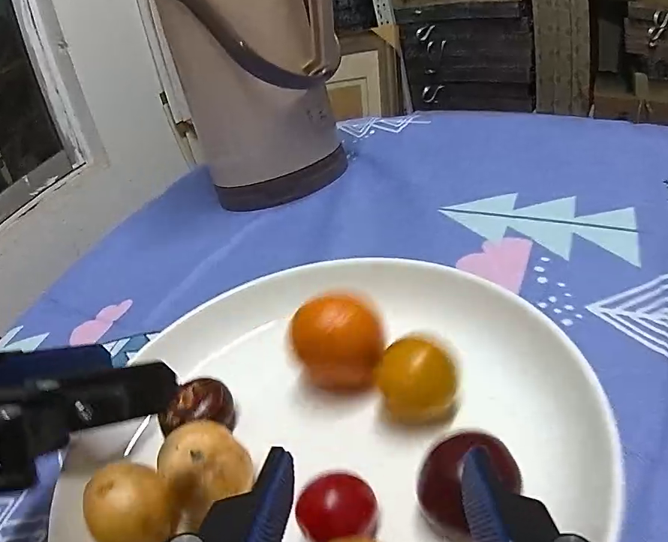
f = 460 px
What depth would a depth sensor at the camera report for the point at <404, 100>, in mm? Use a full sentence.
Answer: The camera is separated from the point at <404, 100> by 1386 mm.
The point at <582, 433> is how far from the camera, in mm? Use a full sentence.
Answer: Seen from the camera, the point at <582, 433> lies at a depth of 151 mm.
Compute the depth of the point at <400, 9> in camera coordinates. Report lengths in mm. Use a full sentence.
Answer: The point at <400, 9> appears at a camera distance of 1237 mm.
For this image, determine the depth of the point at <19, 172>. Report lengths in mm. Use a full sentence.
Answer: In camera coordinates, the point at <19, 172> has a depth of 1190 mm.
